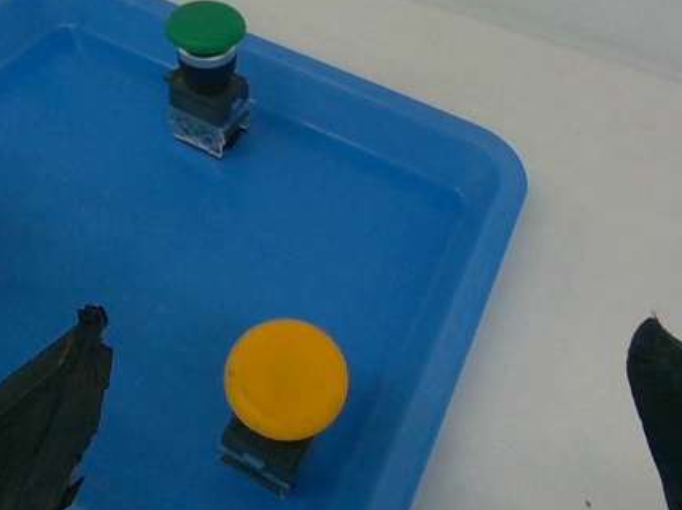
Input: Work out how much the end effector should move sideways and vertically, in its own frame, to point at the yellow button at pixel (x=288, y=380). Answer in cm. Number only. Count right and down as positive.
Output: (-1.8, 7.3)
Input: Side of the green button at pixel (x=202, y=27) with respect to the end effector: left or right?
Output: left
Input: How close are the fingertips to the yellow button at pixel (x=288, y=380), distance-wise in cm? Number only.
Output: 9.9
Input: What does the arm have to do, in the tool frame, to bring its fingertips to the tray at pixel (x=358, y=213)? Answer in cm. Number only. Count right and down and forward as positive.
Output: (1.1, 10.0, 20.6)
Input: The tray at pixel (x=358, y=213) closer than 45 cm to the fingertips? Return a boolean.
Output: True
